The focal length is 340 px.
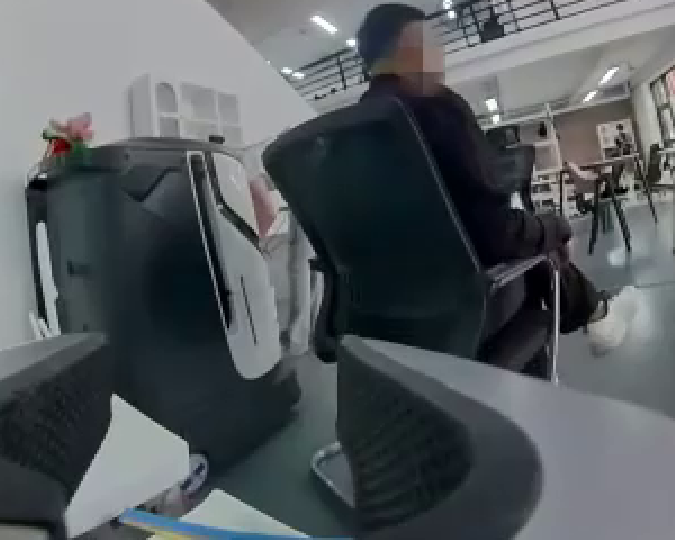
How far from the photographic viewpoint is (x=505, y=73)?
16.738 ft

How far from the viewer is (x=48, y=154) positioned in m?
0.70

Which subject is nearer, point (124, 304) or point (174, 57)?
point (124, 304)

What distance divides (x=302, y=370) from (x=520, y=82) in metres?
6.14

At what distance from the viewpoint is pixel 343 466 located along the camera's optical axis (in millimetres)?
1114

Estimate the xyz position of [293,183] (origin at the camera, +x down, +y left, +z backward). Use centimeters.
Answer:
(-20.1, 9.7, -79.2)

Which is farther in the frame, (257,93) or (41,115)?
(257,93)

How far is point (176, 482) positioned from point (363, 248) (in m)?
0.57

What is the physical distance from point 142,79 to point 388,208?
90.73 inches

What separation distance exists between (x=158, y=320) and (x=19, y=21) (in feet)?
4.14

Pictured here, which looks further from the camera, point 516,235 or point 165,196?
point 165,196

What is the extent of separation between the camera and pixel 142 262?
81.8 cm

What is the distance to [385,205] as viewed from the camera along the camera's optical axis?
661 millimetres

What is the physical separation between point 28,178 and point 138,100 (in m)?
1.56

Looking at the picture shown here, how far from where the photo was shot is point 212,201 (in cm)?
100.7

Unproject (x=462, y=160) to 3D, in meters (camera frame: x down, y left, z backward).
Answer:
(-0.176, -0.222, -0.591)

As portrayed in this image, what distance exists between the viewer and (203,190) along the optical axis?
0.97 metres

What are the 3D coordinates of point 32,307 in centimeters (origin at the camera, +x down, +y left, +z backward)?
(20.4, 102.2, -90.4)

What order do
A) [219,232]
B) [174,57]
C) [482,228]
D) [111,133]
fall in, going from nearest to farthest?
[482,228] → [219,232] → [111,133] → [174,57]

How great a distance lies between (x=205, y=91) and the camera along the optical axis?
2430mm

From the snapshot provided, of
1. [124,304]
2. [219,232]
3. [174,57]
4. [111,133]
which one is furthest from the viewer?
[174,57]

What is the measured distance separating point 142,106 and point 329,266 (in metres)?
2.03

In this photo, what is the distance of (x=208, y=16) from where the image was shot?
2.62 m
